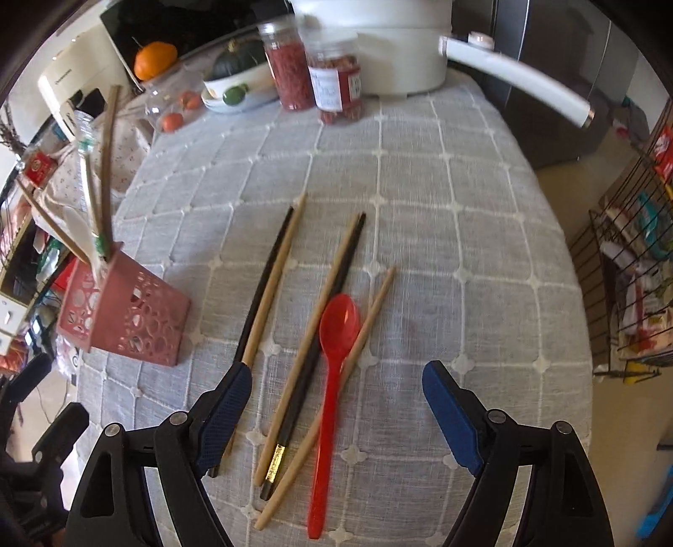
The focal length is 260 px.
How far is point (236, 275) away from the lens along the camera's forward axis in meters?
0.215

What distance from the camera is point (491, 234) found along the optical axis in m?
0.197

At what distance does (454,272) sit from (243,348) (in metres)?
0.175

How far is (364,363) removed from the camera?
17.7 cm

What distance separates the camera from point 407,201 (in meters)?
0.219

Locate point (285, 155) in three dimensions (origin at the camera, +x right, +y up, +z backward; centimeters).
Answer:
(-6.0, 15.9, -25.9)

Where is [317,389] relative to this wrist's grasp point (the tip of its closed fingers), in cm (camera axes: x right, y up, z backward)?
(-1.6, -3.0, -4.5)

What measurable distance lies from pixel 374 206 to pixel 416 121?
0.151 meters

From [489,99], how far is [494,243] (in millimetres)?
386

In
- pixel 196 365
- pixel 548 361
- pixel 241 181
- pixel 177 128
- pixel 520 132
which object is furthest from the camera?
pixel 520 132

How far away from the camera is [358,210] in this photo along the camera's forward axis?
222 millimetres

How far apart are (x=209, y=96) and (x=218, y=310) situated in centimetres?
35.8

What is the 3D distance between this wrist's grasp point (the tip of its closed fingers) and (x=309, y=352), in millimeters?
57

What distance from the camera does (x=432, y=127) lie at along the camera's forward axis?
24.9 centimetres

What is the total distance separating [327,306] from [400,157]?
0.579ft

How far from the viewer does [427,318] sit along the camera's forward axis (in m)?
0.182

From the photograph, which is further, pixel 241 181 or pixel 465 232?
pixel 241 181

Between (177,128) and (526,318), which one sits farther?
(177,128)

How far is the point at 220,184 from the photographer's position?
0.258 metres

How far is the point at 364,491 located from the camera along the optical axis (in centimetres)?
14.3

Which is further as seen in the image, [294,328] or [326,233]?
[326,233]

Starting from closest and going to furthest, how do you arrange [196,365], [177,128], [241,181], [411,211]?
[196,365], [411,211], [241,181], [177,128]

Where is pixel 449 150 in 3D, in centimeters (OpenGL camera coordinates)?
(12.2, 16.0, -23.4)

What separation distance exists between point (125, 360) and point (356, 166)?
1.050ft

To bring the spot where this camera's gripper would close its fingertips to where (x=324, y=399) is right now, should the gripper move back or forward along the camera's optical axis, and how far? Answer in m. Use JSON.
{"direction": "forward", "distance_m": 0.037}

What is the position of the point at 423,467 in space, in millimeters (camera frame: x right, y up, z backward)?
(59, -118, -143)

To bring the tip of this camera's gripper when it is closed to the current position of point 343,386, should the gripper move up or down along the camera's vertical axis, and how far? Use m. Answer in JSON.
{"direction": "down", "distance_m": 0.026}
